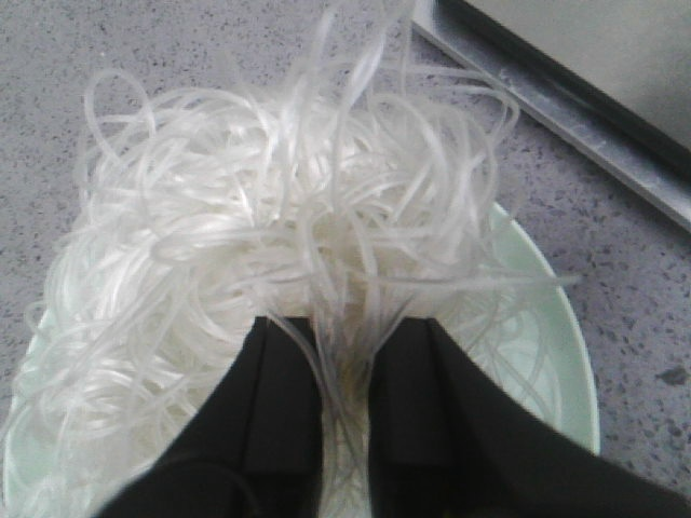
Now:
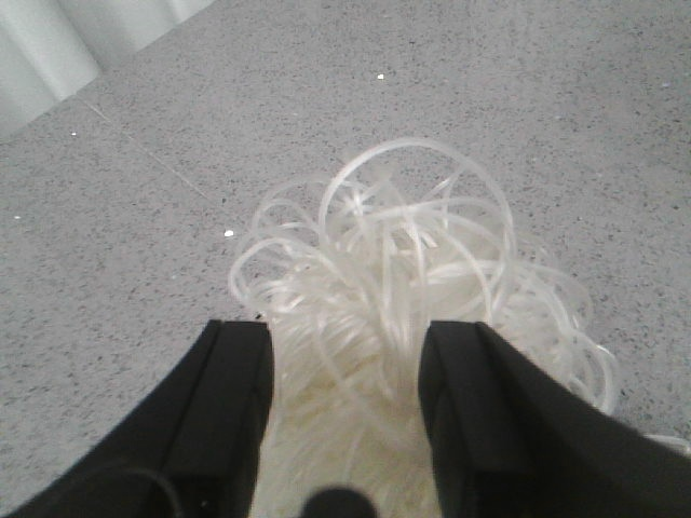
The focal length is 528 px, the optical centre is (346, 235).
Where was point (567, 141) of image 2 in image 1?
out of view
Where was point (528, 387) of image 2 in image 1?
on the gripper
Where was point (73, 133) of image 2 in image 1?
out of view
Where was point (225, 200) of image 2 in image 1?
out of view
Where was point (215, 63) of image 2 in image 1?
out of view
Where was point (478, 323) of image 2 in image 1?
on the gripper
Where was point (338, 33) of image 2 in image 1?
out of view
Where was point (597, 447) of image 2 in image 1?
on the gripper
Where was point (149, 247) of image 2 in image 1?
out of view
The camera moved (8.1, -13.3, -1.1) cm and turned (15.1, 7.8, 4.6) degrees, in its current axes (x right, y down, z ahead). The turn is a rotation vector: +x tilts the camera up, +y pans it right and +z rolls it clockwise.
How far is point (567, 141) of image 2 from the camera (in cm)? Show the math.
Same point in image 1: out of view, so can't triangulate
Estimated depth ≈ 32.8 cm
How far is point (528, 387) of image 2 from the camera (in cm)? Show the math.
Same point in image 1: it moves with the camera, so can't triangulate
Estimated depth ≈ 8.5 cm
